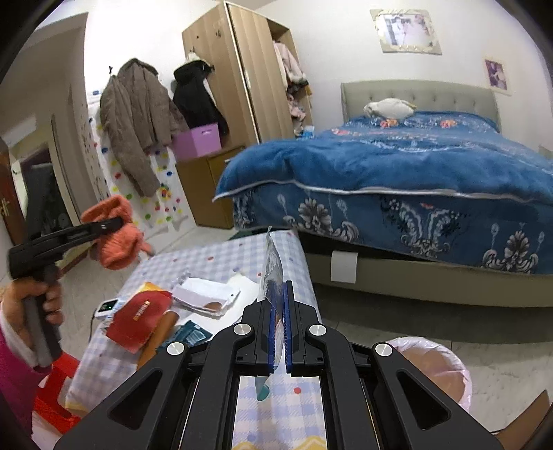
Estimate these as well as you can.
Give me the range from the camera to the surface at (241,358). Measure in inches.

approximately 2.8 inches

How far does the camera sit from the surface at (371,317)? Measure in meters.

approximately 0.717 meters

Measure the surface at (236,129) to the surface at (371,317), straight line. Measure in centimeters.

approximately 160.9 centimeters

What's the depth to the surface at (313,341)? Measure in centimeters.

approximately 7.5 centimeters

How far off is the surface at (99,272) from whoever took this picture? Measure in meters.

approximately 1.518 meters

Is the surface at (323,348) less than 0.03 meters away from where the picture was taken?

no

